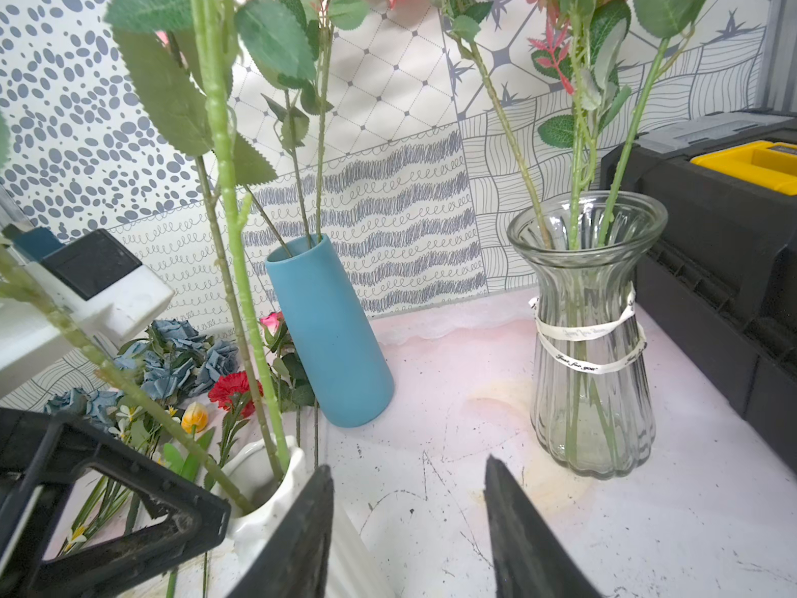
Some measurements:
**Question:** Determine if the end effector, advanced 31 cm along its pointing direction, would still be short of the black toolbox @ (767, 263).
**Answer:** Nope.

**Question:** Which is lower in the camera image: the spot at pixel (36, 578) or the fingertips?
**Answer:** The spot at pixel (36, 578).

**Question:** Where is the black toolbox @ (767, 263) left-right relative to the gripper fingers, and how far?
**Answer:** 25.1 cm to the right.

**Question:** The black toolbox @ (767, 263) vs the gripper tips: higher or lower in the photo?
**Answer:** Higher.

